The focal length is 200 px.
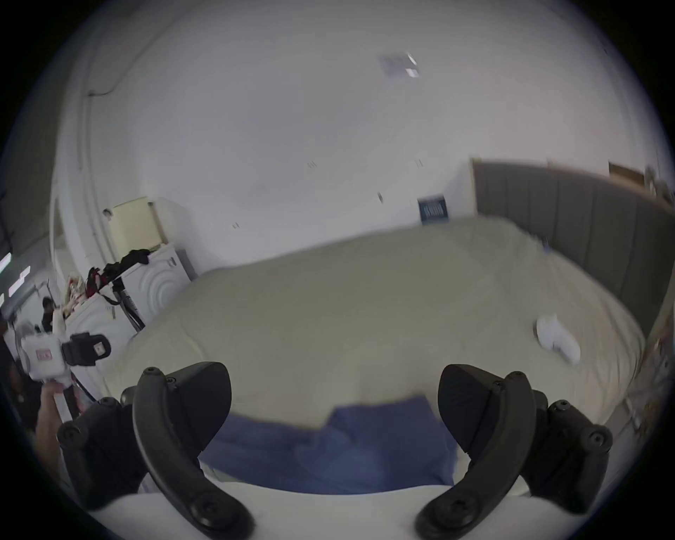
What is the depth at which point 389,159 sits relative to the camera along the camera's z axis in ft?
3.245

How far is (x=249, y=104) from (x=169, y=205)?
1020 millimetres

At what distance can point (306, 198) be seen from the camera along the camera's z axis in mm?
1132

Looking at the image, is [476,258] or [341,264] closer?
[476,258]

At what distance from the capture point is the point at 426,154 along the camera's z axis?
0.948m

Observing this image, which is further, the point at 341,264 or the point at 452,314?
the point at 341,264

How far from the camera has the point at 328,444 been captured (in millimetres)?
246

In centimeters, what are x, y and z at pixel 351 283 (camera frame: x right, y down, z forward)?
(4.8, 4.7, 68.8)

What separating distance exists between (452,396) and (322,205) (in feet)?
3.838

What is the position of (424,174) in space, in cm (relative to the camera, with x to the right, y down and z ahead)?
(50.2, -55.3, 100.4)

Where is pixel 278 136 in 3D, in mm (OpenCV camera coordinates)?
(-347, -782, 970)

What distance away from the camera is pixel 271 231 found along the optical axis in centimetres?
124.0

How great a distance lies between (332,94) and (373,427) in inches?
54.10

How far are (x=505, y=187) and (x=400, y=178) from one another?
576 mm

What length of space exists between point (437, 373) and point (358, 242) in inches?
32.07

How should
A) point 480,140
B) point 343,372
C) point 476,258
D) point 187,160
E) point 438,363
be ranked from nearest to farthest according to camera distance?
point 438,363 < point 343,372 < point 476,258 < point 480,140 < point 187,160

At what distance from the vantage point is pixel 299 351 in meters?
0.463

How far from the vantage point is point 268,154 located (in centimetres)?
102.4

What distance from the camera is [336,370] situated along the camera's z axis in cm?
39.1

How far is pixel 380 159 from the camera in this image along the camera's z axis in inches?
39.21

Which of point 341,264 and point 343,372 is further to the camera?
point 341,264

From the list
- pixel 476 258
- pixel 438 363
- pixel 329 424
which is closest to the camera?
pixel 329 424

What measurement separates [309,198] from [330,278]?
0.609 meters
